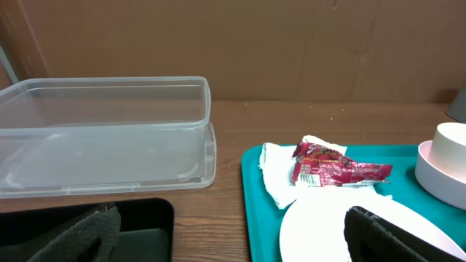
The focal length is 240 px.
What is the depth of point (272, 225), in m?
0.283
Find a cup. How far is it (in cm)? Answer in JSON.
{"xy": [447, 155], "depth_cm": 30.2}
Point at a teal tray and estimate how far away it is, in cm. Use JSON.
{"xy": [447, 217], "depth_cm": 30.1}
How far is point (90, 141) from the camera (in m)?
0.286
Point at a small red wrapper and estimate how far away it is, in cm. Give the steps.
Position in the image: (324, 167)
Opposite edges: (296, 160), (375, 183)
Size in the image = sqrt((375 - 296)^2 + (183 - 160)^2) = 82 px
Real size ≈ 11.6 cm
Depth = focal length * real size / size in the image = 240 * 11.6 / 82 = 34.0 cm
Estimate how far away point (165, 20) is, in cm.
51.2
